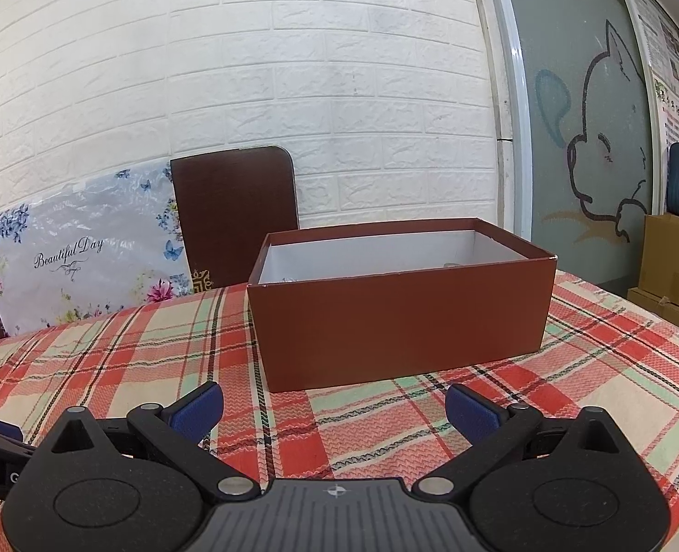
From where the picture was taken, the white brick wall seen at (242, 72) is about 50 centimeters away.
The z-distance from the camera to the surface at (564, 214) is 78 centimeters.
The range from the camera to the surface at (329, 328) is 25 centimeters.
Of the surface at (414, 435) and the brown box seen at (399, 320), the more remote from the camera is the brown box seen at (399, 320).
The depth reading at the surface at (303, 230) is 39 centimeters.
